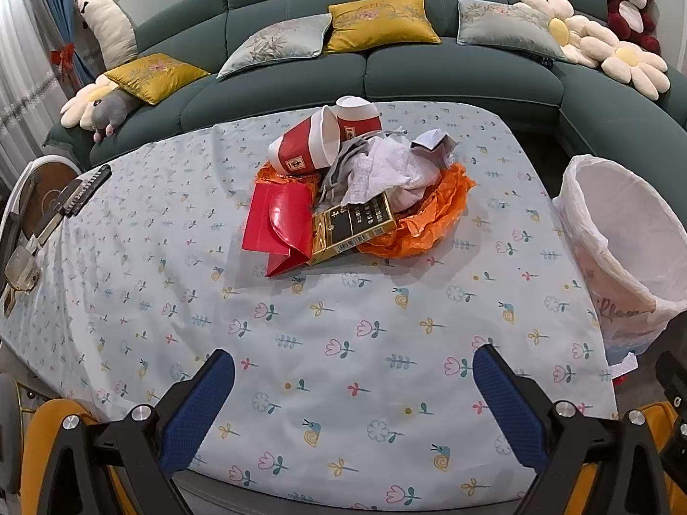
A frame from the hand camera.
The vertical direction in the picture that takes the box at (340,229) to the floral cloth at (354,402) is down.
Toward the box at (340,229), the red envelope at (279,225) needs a camera-frame move of 2 in to the right, 0 in down and 1 in forward.
